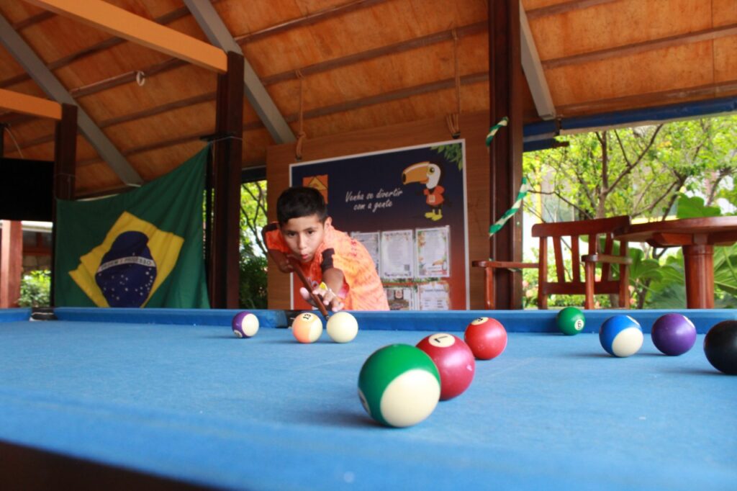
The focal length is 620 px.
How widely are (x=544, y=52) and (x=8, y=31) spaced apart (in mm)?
5126

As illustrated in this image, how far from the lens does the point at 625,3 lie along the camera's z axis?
409 centimetres

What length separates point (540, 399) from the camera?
827 millimetres

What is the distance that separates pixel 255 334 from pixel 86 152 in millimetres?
6005

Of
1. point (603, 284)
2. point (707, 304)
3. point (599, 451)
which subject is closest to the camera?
point (599, 451)

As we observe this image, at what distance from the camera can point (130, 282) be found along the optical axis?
555 cm

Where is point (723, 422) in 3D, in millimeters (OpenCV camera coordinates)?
(375, 187, 655)

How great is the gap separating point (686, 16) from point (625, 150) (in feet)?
10.1

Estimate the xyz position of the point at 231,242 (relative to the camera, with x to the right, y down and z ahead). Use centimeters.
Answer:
(-111, -2, 503)

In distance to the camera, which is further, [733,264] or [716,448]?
[733,264]

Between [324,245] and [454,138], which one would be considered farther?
[454,138]

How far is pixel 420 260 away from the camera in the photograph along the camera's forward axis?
5047mm

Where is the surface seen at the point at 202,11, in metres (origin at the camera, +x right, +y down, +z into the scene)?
(-1.36, -1.92, 5.09)

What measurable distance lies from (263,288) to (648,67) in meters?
4.21

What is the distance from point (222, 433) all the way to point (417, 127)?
472 centimetres

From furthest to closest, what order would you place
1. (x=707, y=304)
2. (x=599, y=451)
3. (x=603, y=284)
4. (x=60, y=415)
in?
(x=603, y=284) → (x=707, y=304) → (x=60, y=415) → (x=599, y=451)

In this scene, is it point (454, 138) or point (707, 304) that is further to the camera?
point (454, 138)

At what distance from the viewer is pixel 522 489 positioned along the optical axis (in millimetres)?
438

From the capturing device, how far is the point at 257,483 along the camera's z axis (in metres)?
0.49

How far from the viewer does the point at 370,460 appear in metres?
0.49

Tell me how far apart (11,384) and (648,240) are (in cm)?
298

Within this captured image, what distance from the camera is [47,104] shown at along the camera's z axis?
245 inches

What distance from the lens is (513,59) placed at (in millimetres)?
4031
